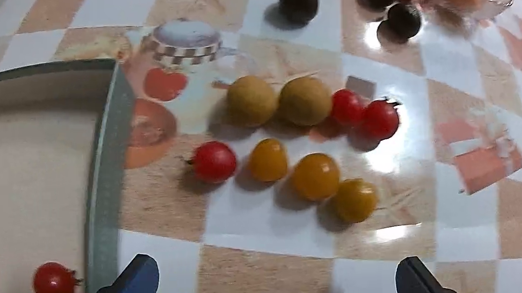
- What's the actual width across the yellow tomato near <315, 179>? Report lengths in millimeters.
- I'd estimate 23 millimetres.
- What's the actual width across the red cherry tomato near <215, 162>? Report lengths in millimeters.
- I'd estimate 21 millimetres.
- Estimate the true distance between the red cherry tomato near <215, 162> and the yellow tomato near <315, 179>. Report lengths in millimeters.
- I'd say 47 millimetres.
